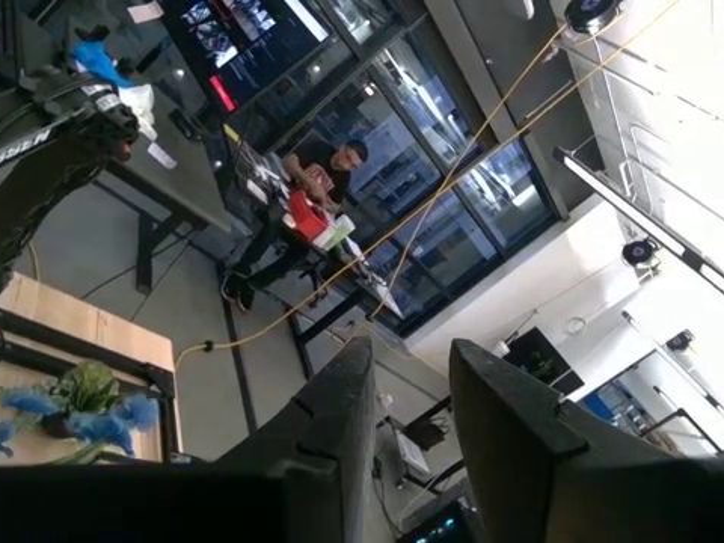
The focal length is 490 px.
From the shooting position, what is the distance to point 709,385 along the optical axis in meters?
4.27

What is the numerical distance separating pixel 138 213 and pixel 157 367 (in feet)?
7.76

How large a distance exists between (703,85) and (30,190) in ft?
10.90

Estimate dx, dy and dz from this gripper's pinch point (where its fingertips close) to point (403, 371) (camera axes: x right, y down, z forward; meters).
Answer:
(0.412, 1.000, 4.857)

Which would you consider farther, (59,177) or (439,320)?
(439,320)

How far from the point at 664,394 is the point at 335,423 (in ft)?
17.34

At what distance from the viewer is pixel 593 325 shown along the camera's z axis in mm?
4723

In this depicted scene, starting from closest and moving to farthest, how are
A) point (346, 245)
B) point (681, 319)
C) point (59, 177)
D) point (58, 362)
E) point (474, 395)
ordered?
point (474, 395) → point (59, 177) → point (58, 362) → point (346, 245) → point (681, 319)

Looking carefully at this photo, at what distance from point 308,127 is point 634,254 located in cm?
331.8

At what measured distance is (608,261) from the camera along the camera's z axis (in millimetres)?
4766

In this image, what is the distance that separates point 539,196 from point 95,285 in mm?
3717

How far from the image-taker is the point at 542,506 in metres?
0.06

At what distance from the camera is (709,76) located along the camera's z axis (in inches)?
103.31

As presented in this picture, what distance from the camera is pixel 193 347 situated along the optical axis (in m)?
2.58

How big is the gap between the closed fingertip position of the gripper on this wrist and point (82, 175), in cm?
53.4

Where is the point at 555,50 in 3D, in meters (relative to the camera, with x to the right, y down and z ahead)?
(1.462, -1.666, 3.632)

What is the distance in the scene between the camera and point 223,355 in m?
2.77

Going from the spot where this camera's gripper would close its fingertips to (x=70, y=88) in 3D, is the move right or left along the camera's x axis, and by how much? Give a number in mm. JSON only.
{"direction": "left", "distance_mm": 272}

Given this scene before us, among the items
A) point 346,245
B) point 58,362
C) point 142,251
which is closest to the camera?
point 58,362

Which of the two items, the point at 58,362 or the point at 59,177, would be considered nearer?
the point at 59,177

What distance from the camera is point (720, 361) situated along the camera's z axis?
4227mm

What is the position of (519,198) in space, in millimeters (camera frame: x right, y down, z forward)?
(1459, -675, 4487)

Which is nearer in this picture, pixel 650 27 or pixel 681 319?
pixel 650 27

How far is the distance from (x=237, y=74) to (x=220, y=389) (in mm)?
1818

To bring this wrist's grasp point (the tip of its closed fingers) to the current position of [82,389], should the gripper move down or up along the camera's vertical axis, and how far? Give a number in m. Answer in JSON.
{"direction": "down", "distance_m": 0.140}

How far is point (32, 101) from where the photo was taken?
0.39 m

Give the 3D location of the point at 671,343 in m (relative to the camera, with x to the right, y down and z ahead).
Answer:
(2.866, 0.663, 4.424)
